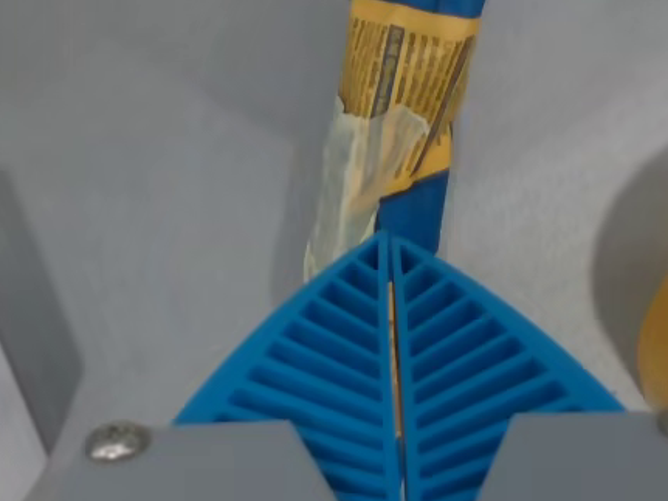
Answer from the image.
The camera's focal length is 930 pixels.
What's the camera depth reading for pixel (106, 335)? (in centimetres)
27.2 centimetres

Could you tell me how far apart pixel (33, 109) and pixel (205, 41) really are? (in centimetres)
4.9 centimetres

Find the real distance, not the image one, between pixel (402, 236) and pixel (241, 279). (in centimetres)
5.5 centimetres

